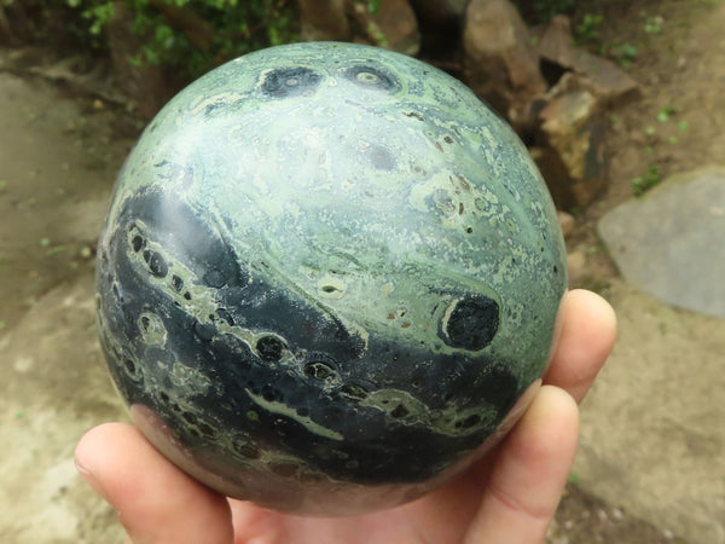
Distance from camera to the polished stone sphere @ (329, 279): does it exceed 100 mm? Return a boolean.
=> true
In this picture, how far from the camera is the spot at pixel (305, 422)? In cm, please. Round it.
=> ~24 cm
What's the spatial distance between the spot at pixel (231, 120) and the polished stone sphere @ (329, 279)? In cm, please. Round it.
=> ~4 cm
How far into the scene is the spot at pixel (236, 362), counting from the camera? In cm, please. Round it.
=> ~23 cm
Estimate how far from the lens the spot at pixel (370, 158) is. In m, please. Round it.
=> ~0.24 m
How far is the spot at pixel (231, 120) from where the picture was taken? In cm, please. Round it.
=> ~24 cm
